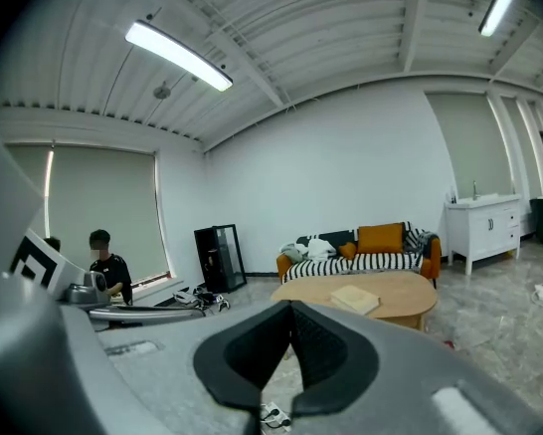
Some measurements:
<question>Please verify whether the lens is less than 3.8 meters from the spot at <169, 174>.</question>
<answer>Yep.</answer>
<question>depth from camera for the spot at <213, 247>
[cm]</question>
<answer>That's 223.3 centimeters.</answer>
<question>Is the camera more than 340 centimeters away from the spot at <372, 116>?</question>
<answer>Nope.</answer>
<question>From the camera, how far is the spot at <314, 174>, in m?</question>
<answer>Looks like 2.044 meters.</answer>
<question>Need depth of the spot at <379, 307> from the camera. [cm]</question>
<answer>Somewhere near 52.9 centimeters.</answer>
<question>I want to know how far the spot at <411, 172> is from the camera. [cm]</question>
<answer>Depth: 139.2 centimeters.</answer>
